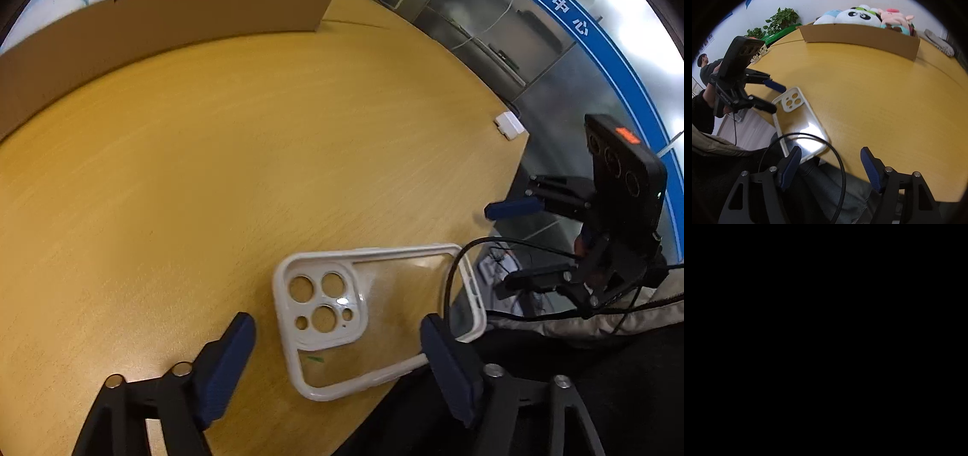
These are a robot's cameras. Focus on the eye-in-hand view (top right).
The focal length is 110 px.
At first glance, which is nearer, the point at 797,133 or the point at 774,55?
the point at 797,133

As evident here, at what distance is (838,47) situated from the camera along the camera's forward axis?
0.299 metres

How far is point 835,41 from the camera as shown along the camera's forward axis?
0.313 m

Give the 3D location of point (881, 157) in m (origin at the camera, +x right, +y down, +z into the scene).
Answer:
(0.073, 0.055, 0.134)

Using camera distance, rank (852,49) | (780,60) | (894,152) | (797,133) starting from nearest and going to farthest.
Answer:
1. (894,152)
2. (797,133)
3. (852,49)
4. (780,60)

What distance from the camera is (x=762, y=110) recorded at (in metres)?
0.154

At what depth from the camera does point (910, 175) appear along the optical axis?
63 mm

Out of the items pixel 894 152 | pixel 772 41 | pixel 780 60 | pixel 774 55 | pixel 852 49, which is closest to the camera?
pixel 894 152

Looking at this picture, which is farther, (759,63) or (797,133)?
(759,63)

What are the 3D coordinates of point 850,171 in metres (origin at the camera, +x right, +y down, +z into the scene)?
(0.028, 0.074, 0.134)

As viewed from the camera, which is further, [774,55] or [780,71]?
[774,55]

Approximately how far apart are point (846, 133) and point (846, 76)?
0.131 m

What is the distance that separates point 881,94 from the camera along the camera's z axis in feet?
0.598

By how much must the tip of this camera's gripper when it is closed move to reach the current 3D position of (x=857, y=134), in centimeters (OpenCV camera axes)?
(3.9, -1.4, 2.8)

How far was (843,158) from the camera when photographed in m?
0.145

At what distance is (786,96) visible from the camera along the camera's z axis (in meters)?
0.225

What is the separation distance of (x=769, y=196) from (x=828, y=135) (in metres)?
0.127

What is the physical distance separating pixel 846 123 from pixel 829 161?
2.63 inches

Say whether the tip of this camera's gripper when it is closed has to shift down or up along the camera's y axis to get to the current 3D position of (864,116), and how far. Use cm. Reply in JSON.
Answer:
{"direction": "up", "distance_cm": 4.0}

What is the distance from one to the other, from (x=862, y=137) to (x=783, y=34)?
4.834ft

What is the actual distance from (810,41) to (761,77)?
11.90 inches

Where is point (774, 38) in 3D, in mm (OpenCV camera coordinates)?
(-663, -953, 844)

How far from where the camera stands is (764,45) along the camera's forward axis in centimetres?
43.6

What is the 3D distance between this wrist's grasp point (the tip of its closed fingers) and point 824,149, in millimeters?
29

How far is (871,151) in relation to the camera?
5.56 inches

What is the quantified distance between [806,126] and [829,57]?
0.215m

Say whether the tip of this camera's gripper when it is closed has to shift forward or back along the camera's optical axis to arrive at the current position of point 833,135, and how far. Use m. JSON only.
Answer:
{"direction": "forward", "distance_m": 0.035}
